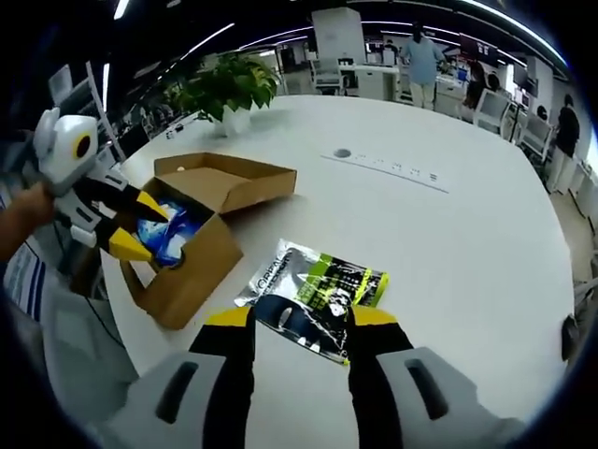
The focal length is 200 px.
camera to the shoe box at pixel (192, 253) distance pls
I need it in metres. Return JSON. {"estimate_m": 0.203}
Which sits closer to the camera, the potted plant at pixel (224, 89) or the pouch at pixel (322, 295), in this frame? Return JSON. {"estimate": "pouch"}
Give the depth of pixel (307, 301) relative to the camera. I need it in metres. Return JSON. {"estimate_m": 0.221}
